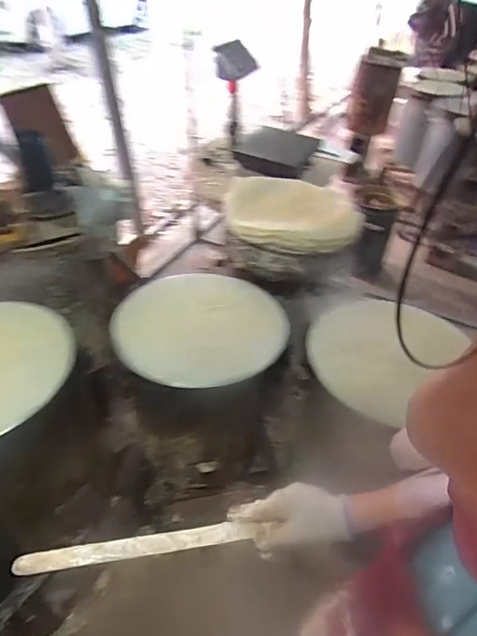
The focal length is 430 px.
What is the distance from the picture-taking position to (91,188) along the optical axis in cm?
117.1

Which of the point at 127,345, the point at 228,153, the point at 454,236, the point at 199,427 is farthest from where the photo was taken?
the point at 454,236

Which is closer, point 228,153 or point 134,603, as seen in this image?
point 134,603

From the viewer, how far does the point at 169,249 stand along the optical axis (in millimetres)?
2654

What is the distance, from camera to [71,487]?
38.47 inches

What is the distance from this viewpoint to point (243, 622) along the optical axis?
126.6 cm

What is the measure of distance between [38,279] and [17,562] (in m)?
0.76

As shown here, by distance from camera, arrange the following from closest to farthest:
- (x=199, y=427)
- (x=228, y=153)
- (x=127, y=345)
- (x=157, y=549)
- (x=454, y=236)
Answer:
(x=157, y=549)
(x=127, y=345)
(x=199, y=427)
(x=228, y=153)
(x=454, y=236)

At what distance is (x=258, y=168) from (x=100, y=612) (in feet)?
5.53

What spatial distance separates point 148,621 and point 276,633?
1.236ft

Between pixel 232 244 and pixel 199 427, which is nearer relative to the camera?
pixel 199 427

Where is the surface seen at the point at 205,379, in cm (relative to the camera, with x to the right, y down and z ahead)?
(-6.6, 12.5, 86.1)

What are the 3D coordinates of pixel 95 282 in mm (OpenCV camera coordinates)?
(-408, -102, 1214)

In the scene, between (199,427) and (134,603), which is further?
(134,603)

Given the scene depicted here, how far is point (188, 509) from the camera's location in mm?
1442

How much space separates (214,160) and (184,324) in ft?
4.05

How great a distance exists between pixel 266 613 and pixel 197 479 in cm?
51.1

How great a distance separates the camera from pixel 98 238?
3.783 feet

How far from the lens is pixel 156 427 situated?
103.2 centimetres

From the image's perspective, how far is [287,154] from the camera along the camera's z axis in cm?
185.2

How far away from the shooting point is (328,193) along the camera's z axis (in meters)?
1.40

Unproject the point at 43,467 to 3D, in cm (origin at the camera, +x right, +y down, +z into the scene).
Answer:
(-40.5, 31.1, 88.6)

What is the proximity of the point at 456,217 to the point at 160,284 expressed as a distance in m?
2.22
